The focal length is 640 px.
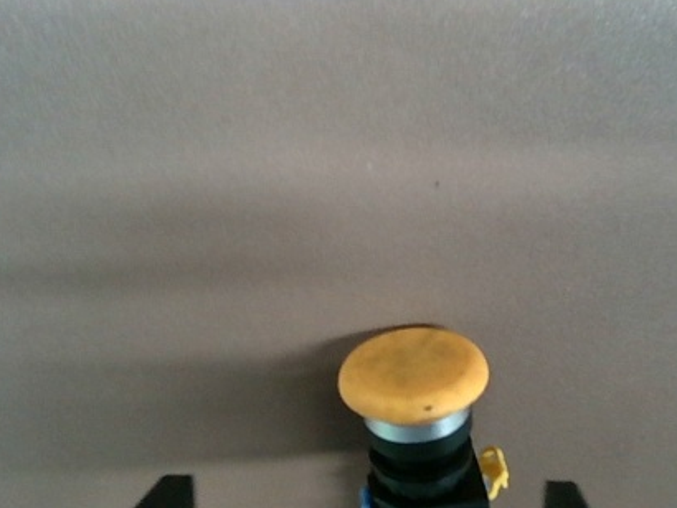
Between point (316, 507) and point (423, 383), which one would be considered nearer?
point (423, 383)

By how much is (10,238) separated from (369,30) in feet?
0.341

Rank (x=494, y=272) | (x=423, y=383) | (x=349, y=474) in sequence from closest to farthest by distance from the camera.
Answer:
(x=423, y=383), (x=494, y=272), (x=349, y=474)

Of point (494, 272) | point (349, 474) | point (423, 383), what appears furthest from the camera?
point (349, 474)

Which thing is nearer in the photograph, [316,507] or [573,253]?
[573,253]

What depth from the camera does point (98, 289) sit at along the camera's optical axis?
17.6cm

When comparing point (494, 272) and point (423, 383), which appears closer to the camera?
point (423, 383)

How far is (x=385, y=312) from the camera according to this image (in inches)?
7.07

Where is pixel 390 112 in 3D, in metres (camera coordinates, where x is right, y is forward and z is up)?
(0.013, 0.160, 0.035)

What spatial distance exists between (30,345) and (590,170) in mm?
158

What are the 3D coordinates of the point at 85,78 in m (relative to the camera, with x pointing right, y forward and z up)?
(-0.059, 0.158, 0.041)

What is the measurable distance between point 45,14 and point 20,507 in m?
0.142

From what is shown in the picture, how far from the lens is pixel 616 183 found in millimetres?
166

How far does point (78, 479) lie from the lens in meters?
0.197

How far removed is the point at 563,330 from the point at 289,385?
0.268ft

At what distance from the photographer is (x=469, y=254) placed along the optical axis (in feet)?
0.569

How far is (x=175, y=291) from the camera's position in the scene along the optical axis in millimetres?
177

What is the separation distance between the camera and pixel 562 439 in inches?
7.66

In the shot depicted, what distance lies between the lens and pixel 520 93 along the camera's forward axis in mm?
158

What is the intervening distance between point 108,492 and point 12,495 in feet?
0.090

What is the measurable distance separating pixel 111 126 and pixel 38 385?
77mm

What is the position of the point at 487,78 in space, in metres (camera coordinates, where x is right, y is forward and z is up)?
(0.037, 0.157, 0.044)

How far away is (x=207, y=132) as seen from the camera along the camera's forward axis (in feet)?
0.533
